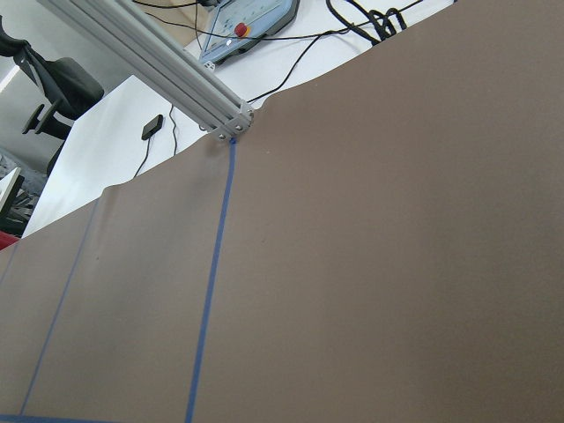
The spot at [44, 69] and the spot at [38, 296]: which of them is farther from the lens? spot at [44, 69]
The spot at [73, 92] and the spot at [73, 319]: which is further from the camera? spot at [73, 92]
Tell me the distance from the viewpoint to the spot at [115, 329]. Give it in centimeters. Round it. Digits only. 56
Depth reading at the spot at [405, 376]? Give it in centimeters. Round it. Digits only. 29
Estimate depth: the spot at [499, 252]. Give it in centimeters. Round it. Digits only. 28
